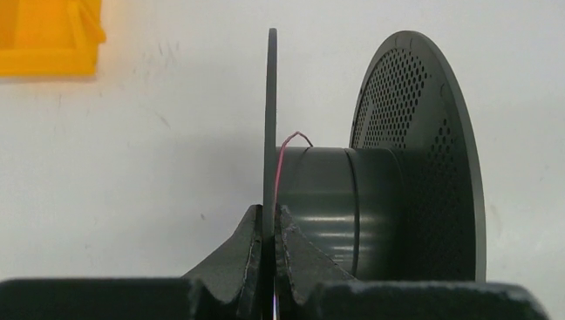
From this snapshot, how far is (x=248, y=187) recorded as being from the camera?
0.411 meters

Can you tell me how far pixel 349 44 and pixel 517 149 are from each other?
229 mm

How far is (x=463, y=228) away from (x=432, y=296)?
10.6 cm

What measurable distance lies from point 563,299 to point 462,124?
38.9 centimetres

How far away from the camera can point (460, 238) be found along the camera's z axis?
12.7 centimetres

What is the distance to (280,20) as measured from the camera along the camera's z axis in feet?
1.521

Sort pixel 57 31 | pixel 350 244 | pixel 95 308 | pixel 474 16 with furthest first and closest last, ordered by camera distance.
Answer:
pixel 474 16, pixel 57 31, pixel 350 244, pixel 95 308

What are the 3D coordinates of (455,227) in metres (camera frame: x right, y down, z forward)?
(0.060, 0.023, 0.130)

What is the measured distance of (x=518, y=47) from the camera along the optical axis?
18.43 inches

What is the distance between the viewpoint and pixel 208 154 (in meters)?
0.418

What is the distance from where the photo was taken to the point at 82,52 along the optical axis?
0.393 meters

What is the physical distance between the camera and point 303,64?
0.450m

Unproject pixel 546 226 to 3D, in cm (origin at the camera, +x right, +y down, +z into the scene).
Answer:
(29.0, 7.3, 41.4)

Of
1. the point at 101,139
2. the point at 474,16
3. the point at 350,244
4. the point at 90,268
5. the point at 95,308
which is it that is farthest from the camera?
the point at 474,16

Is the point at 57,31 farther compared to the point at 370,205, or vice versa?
the point at 57,31

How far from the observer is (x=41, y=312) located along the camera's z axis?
3.1 centimetres

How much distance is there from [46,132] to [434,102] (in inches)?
16.55

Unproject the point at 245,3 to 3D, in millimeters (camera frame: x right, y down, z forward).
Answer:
(-46, -192, 467)

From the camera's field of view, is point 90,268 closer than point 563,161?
Yes

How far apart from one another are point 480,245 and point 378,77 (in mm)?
112

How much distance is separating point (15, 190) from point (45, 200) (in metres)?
0.036

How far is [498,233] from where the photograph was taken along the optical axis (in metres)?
0.410

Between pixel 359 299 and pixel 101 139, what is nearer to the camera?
pixel 359 299
